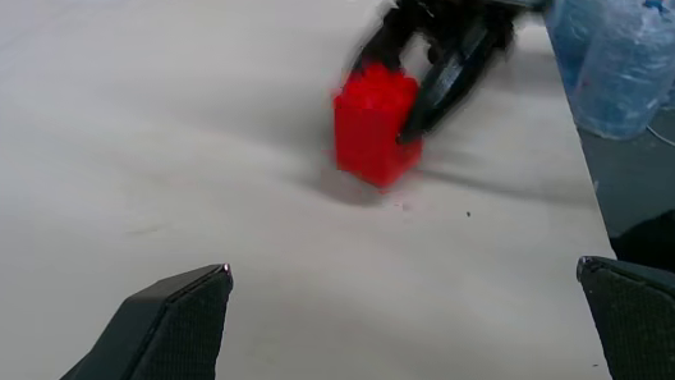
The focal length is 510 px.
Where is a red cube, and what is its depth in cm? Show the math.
Position in the image: (377, 97)
Edge pixels: (375, 64), (379, 186)
Size in pixels = √((379 − 375)² + (186 − 64)²) = 122 px
Physical size ≈ 5.4 cm
Distance from the camera = focal length × physical size / size in pixels = 510 × 5.4 / 122 = 22.6 cm
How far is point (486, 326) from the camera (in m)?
0.178
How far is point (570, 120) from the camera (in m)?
0.293
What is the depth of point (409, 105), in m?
0.212
